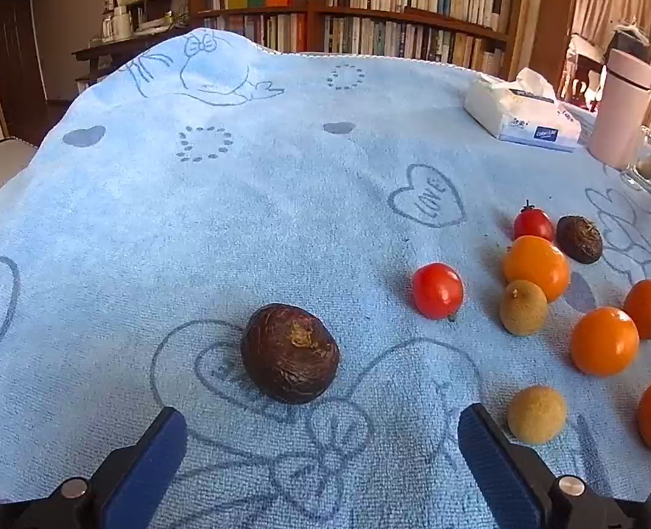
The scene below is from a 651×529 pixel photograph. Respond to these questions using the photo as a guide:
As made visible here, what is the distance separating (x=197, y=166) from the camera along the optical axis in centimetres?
26.8

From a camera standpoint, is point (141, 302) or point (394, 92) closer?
point (141, 302)

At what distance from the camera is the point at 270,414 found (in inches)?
5.44

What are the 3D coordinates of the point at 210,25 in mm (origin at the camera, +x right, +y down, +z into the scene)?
(-607, -1314, 1667)

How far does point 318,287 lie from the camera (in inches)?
7.52

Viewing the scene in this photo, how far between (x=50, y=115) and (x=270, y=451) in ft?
15.208

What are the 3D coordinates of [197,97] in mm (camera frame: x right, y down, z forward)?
(-126, -170, 335)

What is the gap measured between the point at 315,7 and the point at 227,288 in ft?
5.204

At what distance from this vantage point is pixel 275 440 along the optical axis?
0.129 metres

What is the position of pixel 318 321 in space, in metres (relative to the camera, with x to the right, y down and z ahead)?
(-0.003, 0.024, 0.156)

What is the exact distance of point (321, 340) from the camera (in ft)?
0.480

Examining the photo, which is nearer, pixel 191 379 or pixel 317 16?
pixel 191 379

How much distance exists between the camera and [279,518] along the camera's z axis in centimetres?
10.5

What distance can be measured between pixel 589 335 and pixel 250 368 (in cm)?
15.8

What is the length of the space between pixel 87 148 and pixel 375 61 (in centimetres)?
40.6

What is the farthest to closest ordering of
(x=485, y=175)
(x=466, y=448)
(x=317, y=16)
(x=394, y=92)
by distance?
(x=317, y=16)
(x=394, y=92)
(x=485, y=175)
(x=466, y=448)

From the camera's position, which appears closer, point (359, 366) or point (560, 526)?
point (560, 526)

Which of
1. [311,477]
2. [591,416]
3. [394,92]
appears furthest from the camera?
[394,92]

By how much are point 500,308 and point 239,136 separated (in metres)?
0.251

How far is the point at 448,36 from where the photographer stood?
44.92 inches

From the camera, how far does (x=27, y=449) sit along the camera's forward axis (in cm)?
10.2

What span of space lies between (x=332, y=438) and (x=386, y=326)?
63 millimetres

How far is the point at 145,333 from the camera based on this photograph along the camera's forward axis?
0.531 ft
